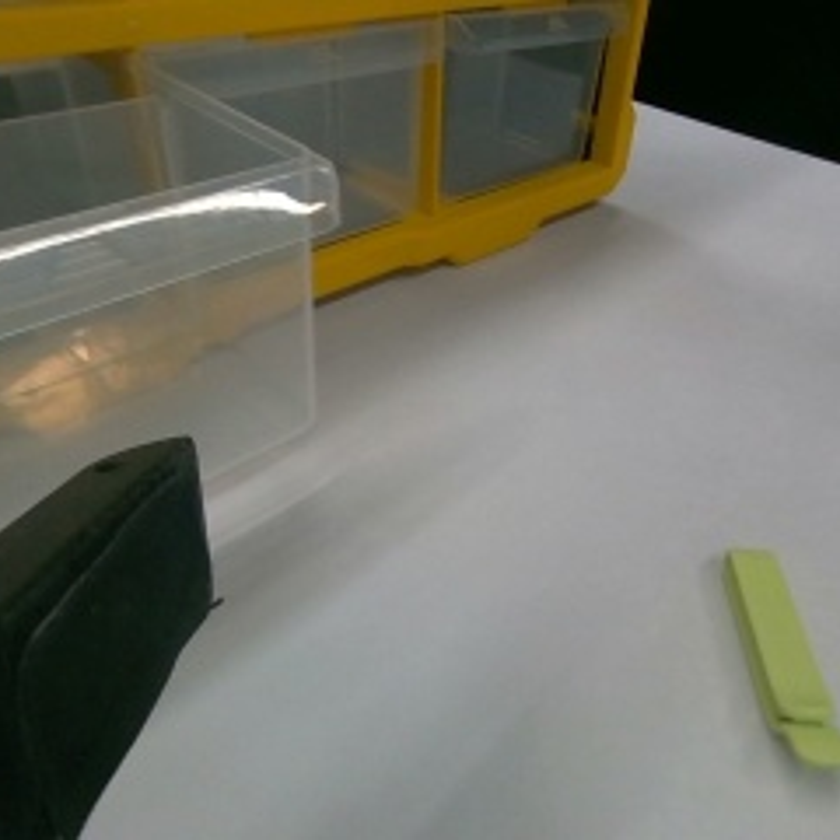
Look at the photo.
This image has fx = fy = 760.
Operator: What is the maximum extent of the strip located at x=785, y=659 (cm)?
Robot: 6.1
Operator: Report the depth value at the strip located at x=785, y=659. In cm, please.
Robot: 18.8
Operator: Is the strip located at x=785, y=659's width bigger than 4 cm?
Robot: no
